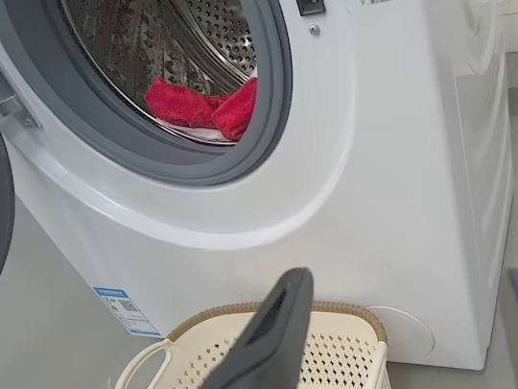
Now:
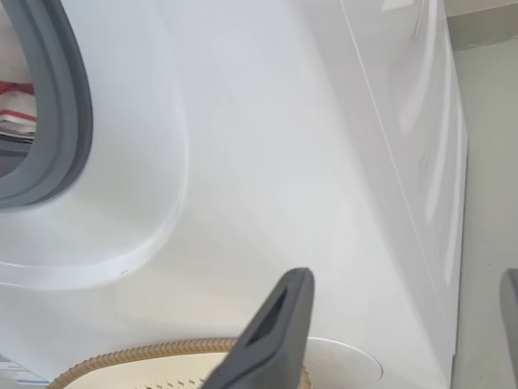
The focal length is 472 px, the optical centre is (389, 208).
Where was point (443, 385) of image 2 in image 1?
[479, 366]
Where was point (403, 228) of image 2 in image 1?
[468, 230]
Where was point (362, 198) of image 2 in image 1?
[448, 202]
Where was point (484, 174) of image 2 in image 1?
out of view
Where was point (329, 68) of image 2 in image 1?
[445, 119]
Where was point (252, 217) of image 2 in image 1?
[371, 208]
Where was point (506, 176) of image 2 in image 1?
out of view
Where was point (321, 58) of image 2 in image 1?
[442, 112]
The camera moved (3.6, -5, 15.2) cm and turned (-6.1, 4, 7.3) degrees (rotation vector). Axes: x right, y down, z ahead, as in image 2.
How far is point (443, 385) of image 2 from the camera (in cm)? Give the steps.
Match in image 1: (479, 366)
Lens distortion: small
Corrected for the turn = (479, 366) rotated by (6.1, -4, -7.3) degrees = (459, 300)
Shift in y = 300 - 385 = -85 px
Pixels from centre = 300 - 208 = 92 px
Depth = (focal length * move down - pixels from centre * move ahead) / shift = (472 * (-5) - 92 * 15.2) / (-85) = (-2360 - 1398.4) / (-85) = -3758.4 / (-85) = 44.2 cm
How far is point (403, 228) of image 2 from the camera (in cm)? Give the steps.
Match in image 1: (468, 230)
Lens distortion: small
Corrected for the turn = (468, 230) rotated by (6.1, -4, -7.3) degrees = (434, 172)
Shift in y = 172 - 228 = -56 px
Pixels from centre = 172 - 208 = -36 px
Depth = (focal length * move down - pixels from centre * move ahead) / shift = (472 * (-5) - (-36) * 15.2) / (-56) = (-2360 - (-547.2)) / (-56) = -1812.8 / (-56) = 32.4 cm
